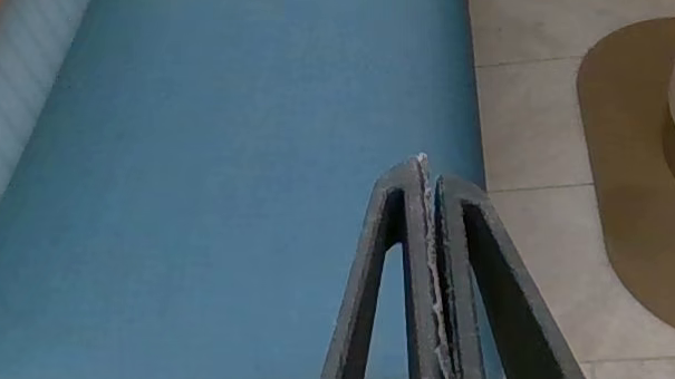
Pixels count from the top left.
Identify the one closer to the camera: the surface at (211, 162) or the surface at (524, 114).
the surface at (211, 162)

If I drew a straight line from the surface at (180, 138) to the surface at (532, 91), how long would it be?
758 millimeters

At what distance from the camera does the surface at (508, 206) appear?
1196 millimeters

How much further away from here is the surface at (532, 91) than the surface at (638, 312)?
323 millimeters

In this picture, how far from the camera is the surface at (180, 138)?
837 millimeters

what is distance of the surface at (605, 137) to the camera
1248 millimeters

How far is the surface at (524, 114) away from the surface at (508, 206)?
215 millimeters

